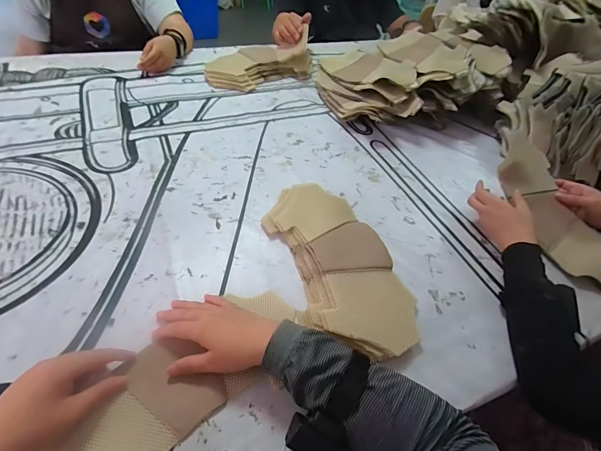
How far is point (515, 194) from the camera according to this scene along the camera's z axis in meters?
0.605

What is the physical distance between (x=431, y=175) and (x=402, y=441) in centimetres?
58.4

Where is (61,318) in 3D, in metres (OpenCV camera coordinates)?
(-0.323, 0.125, 0.438)

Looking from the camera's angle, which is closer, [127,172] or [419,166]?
[127,172]

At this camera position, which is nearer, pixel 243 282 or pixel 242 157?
pixel 243 282

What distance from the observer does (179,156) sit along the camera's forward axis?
0.701 meters

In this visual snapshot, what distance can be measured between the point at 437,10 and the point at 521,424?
2048mm

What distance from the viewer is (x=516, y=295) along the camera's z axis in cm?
49.6

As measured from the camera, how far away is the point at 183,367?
386mm

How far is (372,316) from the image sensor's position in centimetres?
46.0

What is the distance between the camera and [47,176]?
0.624 meters

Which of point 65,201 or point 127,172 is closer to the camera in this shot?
point 65,201

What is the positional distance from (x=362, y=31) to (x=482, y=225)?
1.388 meters

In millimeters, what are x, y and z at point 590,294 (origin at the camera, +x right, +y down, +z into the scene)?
(500, 119, 560)

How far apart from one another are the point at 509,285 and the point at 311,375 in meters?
0.367

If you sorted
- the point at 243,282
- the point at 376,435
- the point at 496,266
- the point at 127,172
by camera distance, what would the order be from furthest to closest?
the point at 127,172, the point at 496,266, the point at 243,282, the point at 376,435

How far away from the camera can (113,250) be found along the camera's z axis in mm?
520

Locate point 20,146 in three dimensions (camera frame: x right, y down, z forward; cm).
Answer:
(-58.8, -16.7, 68.2)

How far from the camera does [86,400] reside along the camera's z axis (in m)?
0.345

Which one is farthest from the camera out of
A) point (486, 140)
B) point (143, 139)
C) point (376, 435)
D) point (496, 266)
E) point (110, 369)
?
point (486, 140)

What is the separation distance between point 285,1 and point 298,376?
1.577 meters

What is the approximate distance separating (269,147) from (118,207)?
0.340 metres

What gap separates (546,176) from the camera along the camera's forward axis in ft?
2.196
